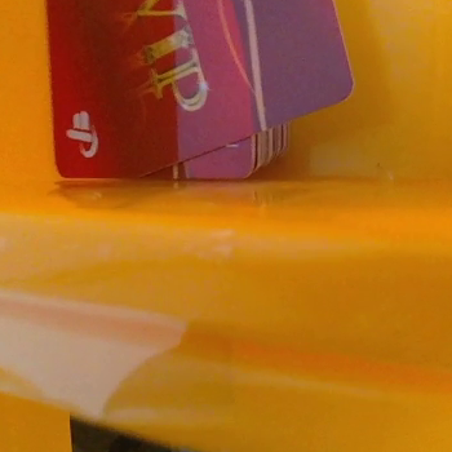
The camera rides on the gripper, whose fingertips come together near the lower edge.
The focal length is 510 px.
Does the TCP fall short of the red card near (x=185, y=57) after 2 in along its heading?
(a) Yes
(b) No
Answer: b
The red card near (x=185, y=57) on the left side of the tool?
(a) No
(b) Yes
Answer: b
